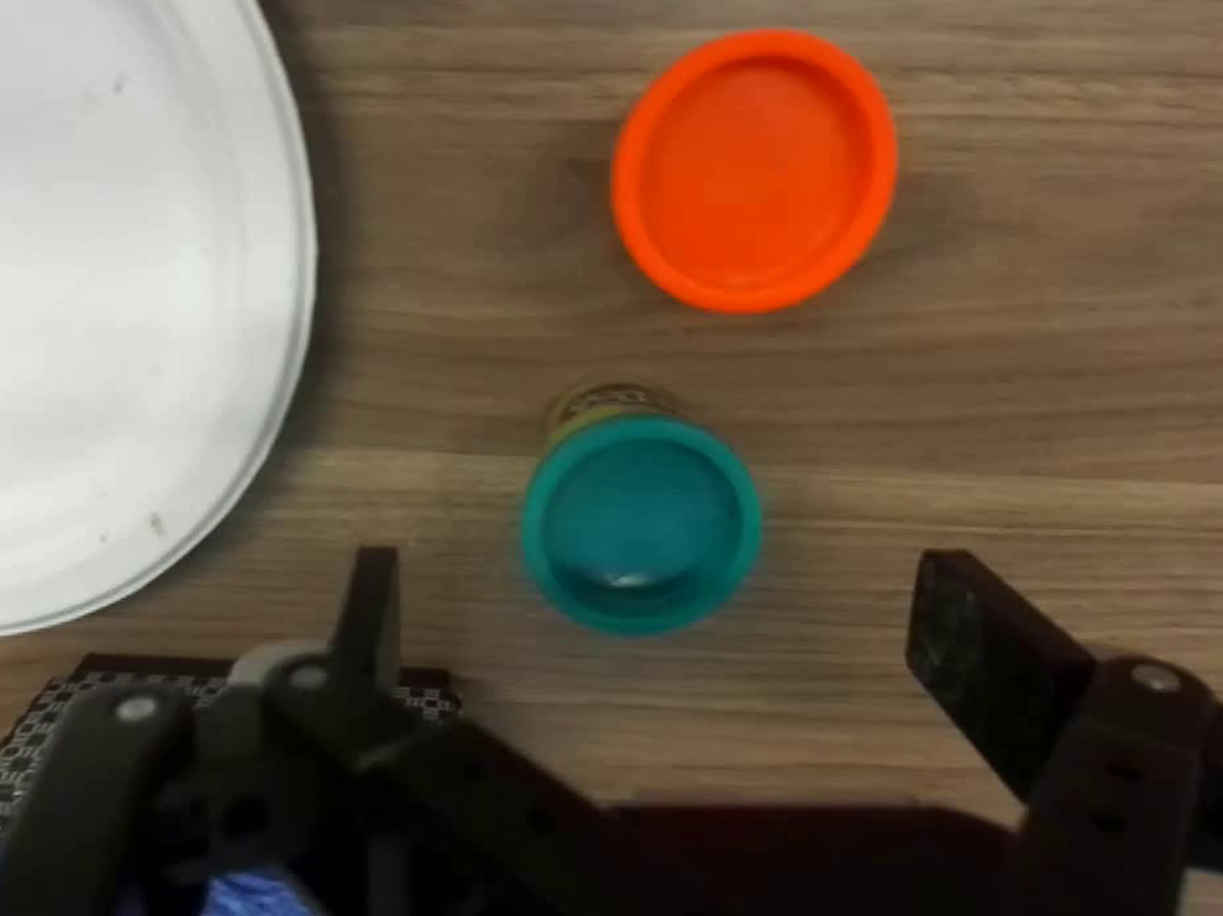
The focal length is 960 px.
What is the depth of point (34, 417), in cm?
25.5
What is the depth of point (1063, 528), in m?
0.261
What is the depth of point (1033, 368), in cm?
24.4
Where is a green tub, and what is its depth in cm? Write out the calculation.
Pixel: (642, 523)
Opposite edges: (601, 630), (681, 417)
Apparent span = √((681 - 601)² + (630 - 417)²) = 228 px
Real span ≈ 5.1 cm
Depth = focal length · real span / apparent span = 960 · 5.1 / 228 = 21.5 cm
